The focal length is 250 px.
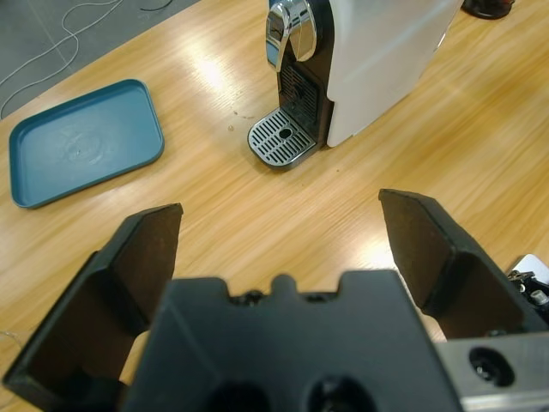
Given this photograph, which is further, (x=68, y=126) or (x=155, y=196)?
(x=68, y=126)

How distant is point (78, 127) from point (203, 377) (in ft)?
1.699

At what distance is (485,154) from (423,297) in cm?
39.3

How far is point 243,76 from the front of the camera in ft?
1.411

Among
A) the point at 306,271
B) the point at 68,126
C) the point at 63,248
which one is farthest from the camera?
the point at 68,126

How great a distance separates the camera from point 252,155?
0.384 meters

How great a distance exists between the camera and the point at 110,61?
1.491 feet

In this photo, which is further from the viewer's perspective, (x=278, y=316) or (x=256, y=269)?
(x=256, y=269)

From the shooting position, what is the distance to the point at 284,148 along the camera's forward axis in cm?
35.7

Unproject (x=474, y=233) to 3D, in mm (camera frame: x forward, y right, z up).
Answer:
(334, 257, -14)

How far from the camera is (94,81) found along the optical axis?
44.2 centimetres

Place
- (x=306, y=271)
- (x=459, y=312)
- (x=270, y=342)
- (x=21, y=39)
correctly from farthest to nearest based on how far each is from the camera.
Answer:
(x=21, y=39) > (x=306, y=271) > (x=459, y=312) > (x=270, y=342)

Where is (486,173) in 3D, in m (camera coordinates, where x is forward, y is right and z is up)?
(0.359, 0.293, 0.069)

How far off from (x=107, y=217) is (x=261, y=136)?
0.814ft

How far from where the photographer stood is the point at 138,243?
0.288ft

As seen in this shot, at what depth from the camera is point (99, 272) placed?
7.2cm

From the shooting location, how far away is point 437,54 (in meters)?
0.427

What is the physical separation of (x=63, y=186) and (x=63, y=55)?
72.19 inches

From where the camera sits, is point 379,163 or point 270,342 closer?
point 270,342

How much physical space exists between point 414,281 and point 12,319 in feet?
1.574

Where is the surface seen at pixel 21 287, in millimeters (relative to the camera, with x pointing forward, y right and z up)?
(338, -354, -89)

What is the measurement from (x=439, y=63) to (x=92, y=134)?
58.2 cm

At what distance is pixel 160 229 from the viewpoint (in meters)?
0.103
